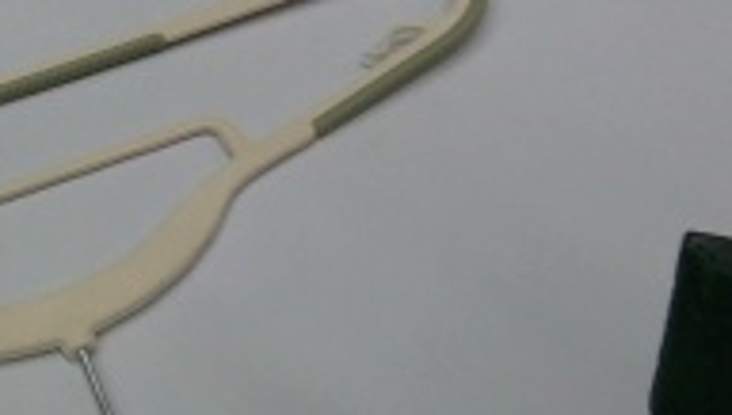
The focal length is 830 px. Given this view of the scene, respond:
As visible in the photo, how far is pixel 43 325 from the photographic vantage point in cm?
22.3

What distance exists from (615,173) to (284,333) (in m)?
0.122

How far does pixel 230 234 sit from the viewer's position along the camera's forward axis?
0.254 meters

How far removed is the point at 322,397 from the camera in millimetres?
217

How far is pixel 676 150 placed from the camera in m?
0.293

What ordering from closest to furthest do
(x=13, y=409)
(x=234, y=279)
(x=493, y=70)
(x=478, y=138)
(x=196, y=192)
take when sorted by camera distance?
(x=13, y=409)
(x=234, y=279)
(x=196, y=192)
(x=478, y=138)
(x=493, y=70)

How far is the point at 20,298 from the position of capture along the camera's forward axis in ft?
0.751

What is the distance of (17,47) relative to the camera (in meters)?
0.314

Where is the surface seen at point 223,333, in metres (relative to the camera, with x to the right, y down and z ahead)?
(-0.040, 0.035, 0.228)

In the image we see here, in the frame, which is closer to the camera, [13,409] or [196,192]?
[13,409]

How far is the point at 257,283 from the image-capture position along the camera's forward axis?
241 mm

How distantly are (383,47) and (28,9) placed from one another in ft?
0.493

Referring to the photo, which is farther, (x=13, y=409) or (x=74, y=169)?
(x=74, y=169)

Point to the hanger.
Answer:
(158, 260)

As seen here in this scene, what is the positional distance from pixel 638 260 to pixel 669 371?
165 millimetres

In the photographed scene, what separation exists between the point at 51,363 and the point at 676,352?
0.556 ft

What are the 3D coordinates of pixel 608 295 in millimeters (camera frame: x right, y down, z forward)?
(65, 25, 249)

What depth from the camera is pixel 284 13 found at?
337 mm
